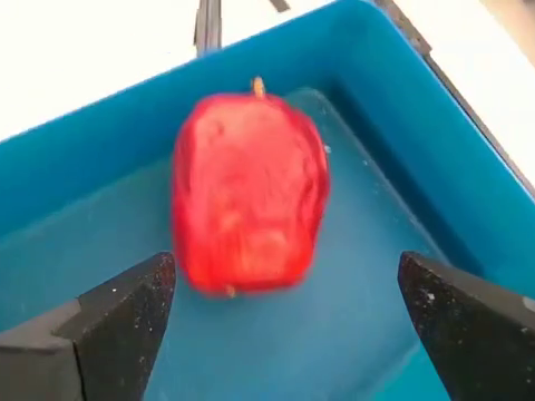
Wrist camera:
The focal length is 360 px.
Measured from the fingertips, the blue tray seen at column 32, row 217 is 14cm away.
